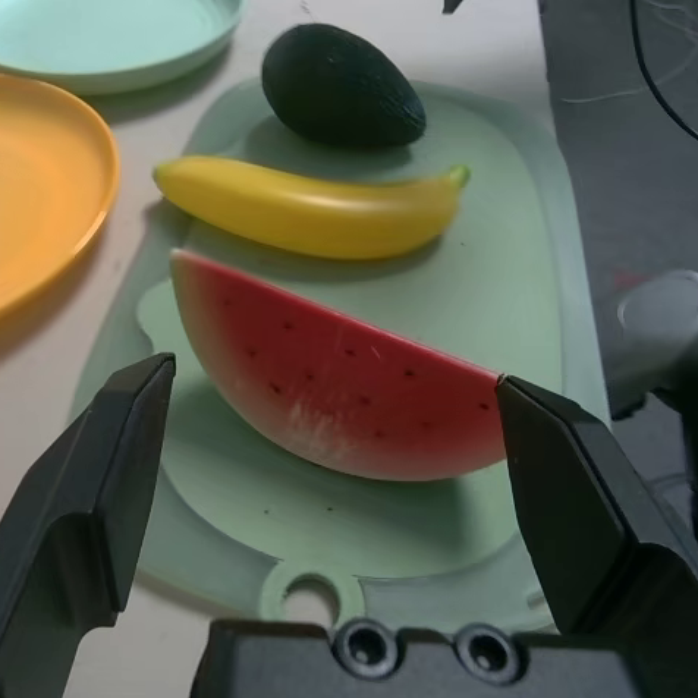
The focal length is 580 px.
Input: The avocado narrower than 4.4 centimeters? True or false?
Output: False.
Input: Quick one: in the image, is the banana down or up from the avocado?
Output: down
